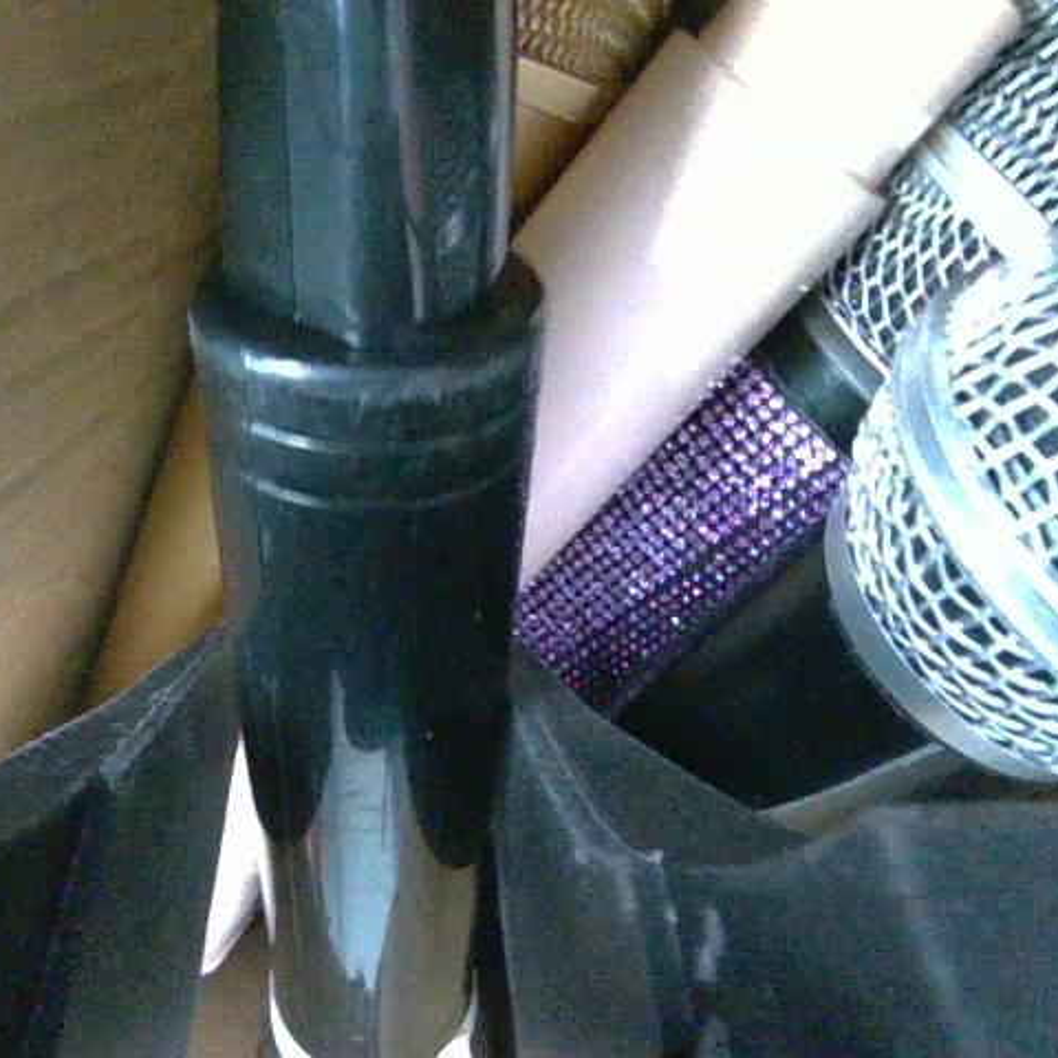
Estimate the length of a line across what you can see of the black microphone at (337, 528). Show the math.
Actual span ≈ 3.0 cm
Endpoints: (219, 528), (521, 528)
Apparent span = 521 - 219 = 302 px
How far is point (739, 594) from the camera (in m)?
0.140
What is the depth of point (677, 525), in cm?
14.1
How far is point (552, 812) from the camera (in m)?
0.078
